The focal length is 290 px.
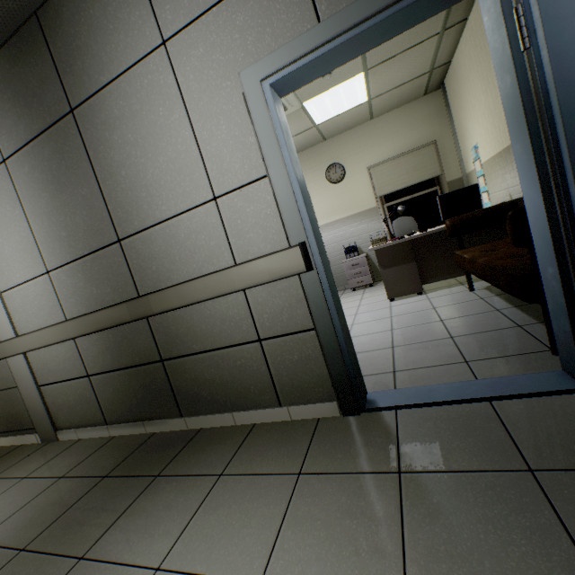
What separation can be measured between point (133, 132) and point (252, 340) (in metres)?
1.68

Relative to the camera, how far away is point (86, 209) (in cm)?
228

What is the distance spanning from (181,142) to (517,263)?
2.51m

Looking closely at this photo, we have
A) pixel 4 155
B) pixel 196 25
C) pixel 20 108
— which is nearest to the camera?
pixel 196 25

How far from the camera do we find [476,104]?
4.07 metres

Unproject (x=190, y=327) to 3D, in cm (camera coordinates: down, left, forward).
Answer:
(30, 73, 217)

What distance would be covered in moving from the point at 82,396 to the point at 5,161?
7.19 feet

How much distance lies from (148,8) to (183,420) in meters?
2.88

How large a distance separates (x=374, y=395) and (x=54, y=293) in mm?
2848

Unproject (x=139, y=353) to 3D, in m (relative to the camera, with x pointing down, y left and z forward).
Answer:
(0.55, 1.23, 2.39)

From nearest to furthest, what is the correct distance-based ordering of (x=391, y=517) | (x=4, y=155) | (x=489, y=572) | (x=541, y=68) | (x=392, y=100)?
(x=489, y=572) < (x=391, y=517) < (x=541, y=68) < (x=4, y=155) < (x=392, y=100)

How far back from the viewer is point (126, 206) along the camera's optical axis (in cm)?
215

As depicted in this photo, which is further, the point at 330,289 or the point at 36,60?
the point at 36,60

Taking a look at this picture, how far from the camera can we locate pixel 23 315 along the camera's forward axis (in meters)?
2.79

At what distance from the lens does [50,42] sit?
6.84 ft

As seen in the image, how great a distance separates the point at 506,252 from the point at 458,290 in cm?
131

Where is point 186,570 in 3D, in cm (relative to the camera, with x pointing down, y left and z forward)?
(115, 41, 117)

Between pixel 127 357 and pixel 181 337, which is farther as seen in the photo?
pixel 127 357

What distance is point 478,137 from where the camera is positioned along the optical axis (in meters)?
4.32

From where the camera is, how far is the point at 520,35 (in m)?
1.25

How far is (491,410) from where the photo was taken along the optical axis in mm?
1523

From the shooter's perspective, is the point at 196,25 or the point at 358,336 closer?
the point at 196,25

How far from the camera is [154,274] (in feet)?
7.16
